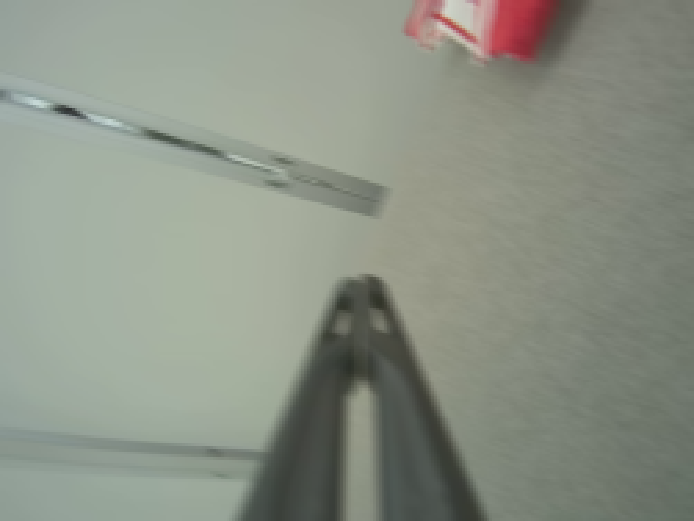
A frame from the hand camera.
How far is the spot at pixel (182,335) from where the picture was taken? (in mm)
927mm
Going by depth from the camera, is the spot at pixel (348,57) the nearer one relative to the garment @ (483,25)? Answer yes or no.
no
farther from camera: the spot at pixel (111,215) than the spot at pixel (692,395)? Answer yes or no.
yes
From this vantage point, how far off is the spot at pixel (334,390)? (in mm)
70mm
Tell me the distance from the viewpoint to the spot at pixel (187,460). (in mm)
1147mm
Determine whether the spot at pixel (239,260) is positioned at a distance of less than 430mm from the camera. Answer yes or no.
no
